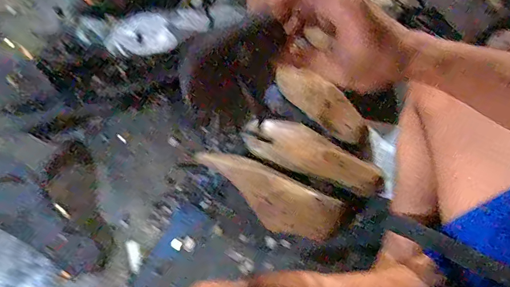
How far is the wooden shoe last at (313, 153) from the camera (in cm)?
61.3
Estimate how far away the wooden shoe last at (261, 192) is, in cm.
60.9
